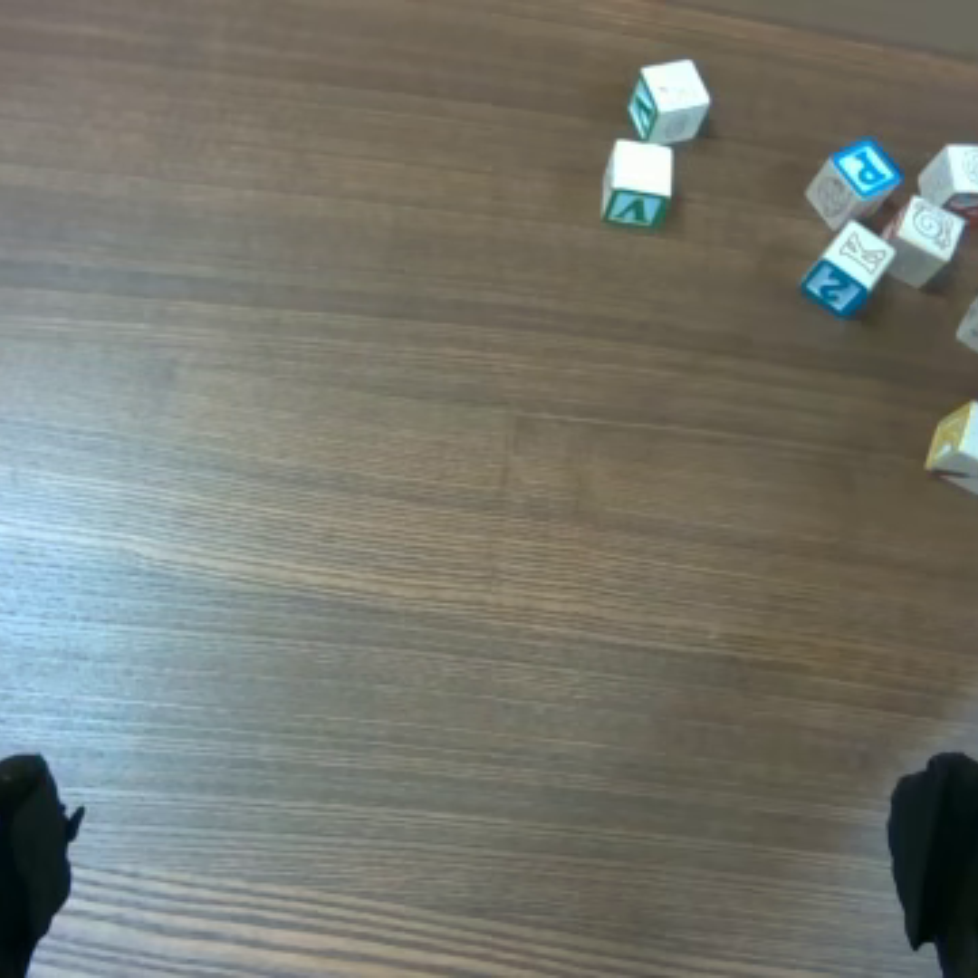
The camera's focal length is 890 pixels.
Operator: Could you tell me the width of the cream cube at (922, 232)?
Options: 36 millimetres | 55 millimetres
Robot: 36 millimetres
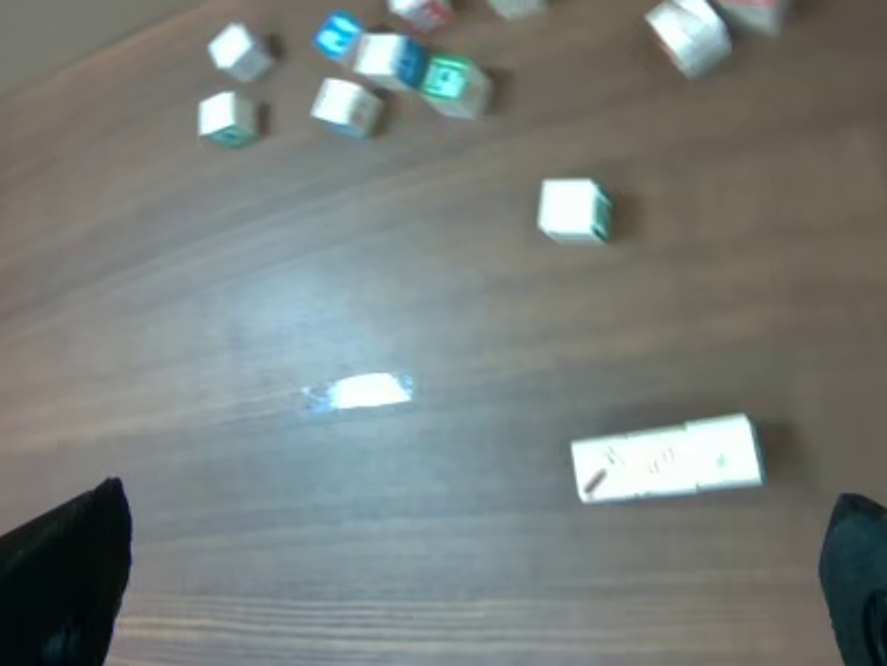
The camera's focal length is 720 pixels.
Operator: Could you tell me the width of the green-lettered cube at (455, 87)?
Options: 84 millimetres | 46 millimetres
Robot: 46 millimetres
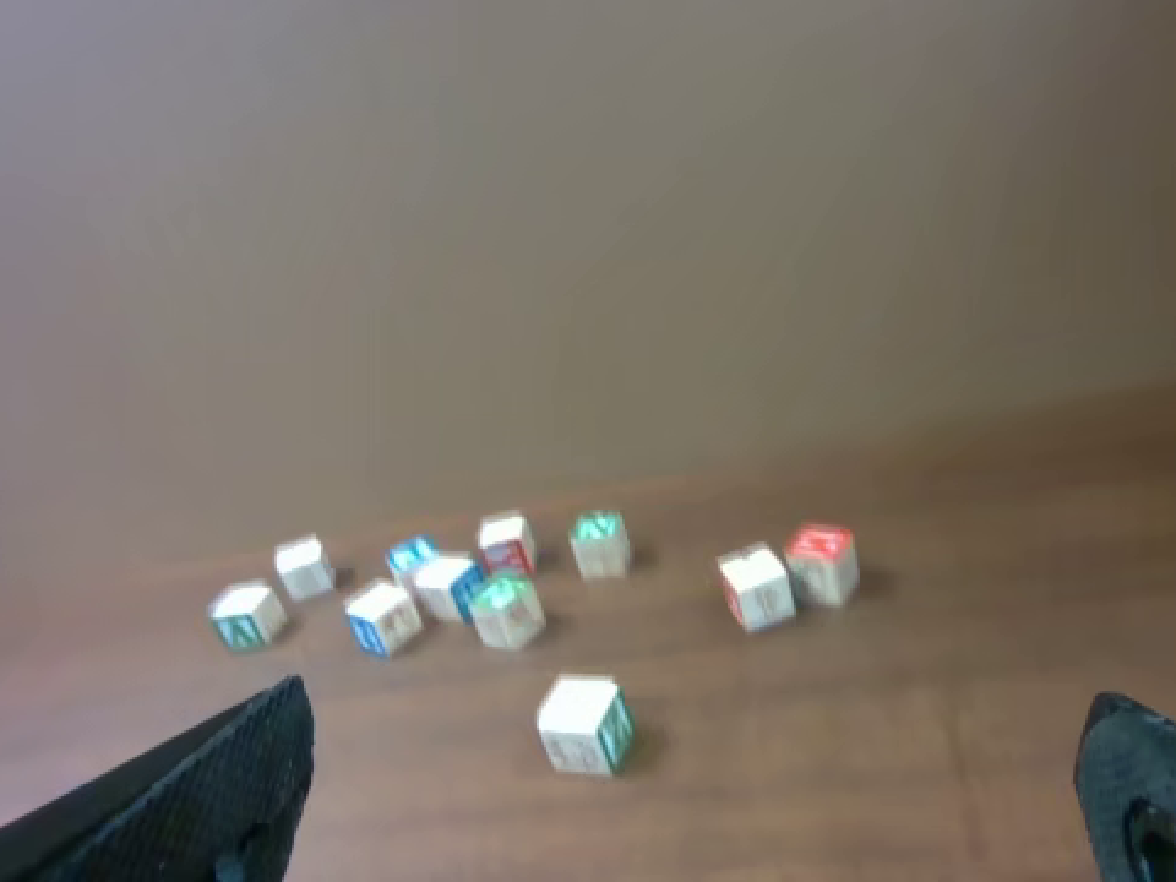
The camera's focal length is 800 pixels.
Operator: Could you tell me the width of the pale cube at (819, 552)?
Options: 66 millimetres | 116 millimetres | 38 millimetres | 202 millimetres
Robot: 38 millimetres
